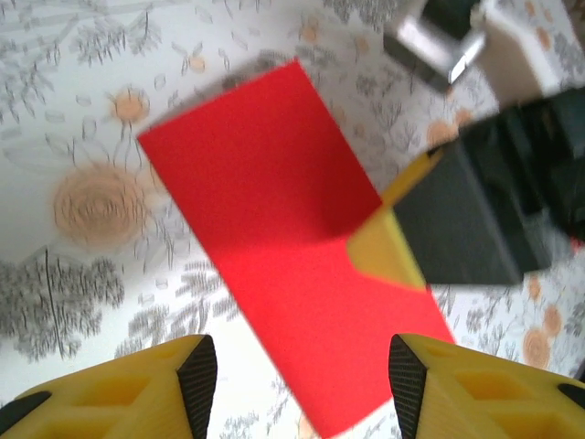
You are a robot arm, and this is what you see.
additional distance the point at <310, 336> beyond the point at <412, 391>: 12.5 centimetres.
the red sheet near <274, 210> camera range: 20.1 centimetres.
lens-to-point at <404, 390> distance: 8.2 centimetres.
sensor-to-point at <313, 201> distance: 20.8 centimetres.
